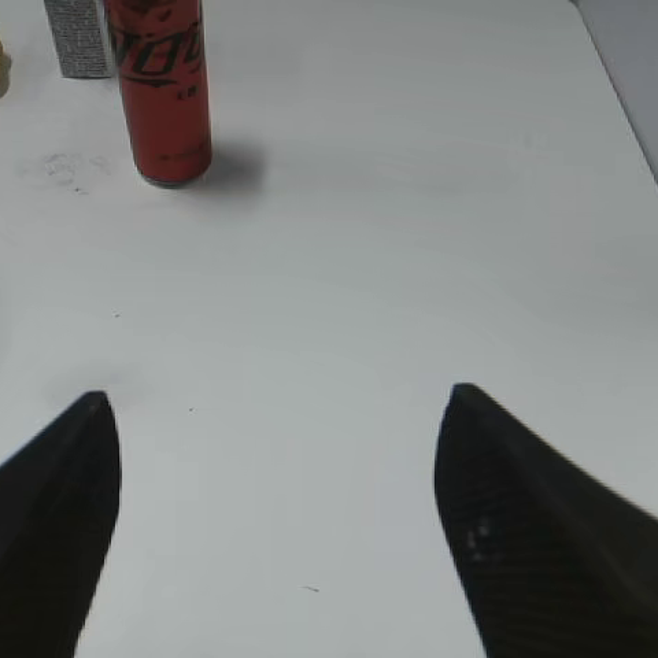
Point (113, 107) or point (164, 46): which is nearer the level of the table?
point (113, 107)
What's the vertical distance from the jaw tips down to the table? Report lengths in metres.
~0.216 metres
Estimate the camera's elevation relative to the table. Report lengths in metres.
~0.328 metres
